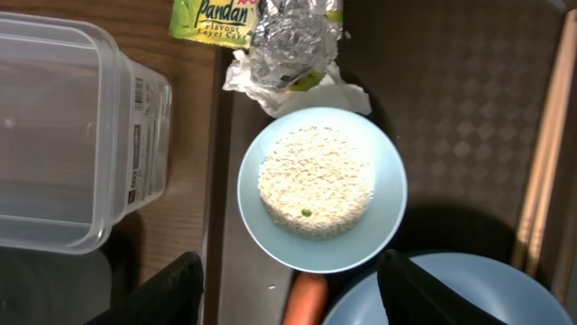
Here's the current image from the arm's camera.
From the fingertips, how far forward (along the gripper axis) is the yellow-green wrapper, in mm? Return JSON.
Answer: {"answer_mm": 175}
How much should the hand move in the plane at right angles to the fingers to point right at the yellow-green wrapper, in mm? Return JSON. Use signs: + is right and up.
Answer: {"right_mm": -59, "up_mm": 71}
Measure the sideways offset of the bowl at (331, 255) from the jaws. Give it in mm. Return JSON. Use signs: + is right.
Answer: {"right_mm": 32}
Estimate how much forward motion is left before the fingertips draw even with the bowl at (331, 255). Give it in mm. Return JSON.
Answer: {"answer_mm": 99}
